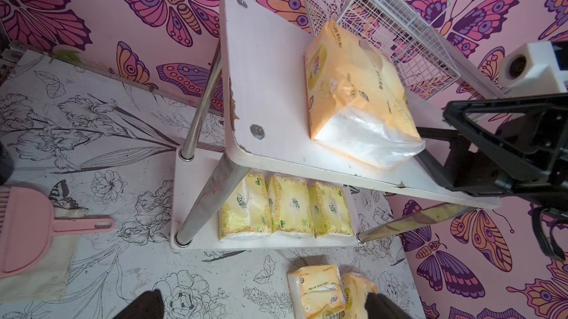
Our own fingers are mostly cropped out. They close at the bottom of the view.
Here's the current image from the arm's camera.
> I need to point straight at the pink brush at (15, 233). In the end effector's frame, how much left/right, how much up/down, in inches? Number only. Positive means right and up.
-14.1, -4.5
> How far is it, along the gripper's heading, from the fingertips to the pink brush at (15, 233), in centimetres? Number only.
18.4
